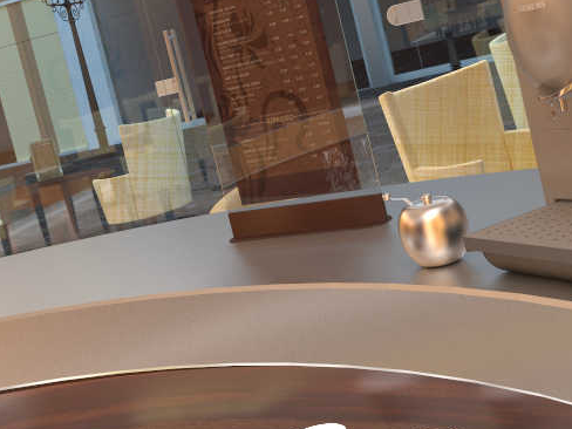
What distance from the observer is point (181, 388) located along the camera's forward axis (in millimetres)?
1558

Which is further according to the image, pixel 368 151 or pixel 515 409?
pixel 368 151

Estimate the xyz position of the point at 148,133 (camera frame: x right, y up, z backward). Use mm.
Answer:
(-898, 531, -6725)

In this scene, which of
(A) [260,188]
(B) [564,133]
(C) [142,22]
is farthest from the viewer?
(C) [142,22]

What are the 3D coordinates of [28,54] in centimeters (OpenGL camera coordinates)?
(-173, 107, -685)

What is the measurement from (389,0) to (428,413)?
195 inches

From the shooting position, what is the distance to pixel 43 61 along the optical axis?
22.4 ft

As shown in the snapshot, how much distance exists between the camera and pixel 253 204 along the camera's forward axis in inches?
60.0

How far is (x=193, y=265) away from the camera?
144 cm

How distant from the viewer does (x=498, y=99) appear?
6013mm

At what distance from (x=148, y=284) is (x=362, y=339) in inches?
14.0

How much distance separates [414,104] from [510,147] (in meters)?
0.49

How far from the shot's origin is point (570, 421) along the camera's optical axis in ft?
4.00

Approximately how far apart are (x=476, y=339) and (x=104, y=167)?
19.8ft

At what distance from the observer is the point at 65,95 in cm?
684

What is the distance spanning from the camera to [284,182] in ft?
4.88

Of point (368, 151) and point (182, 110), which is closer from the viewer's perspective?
point (368, 151)

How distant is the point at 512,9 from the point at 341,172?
0.51m

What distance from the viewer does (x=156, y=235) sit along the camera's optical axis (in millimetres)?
1757

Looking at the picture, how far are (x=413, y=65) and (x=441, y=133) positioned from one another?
1364 mm

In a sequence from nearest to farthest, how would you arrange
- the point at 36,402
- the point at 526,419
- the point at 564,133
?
the point at 564,133 < the point at 526,419 < the point at 36,402

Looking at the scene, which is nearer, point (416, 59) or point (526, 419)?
point (526, 419)

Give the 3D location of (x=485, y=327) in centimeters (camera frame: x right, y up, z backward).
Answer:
(19, -11, -101)
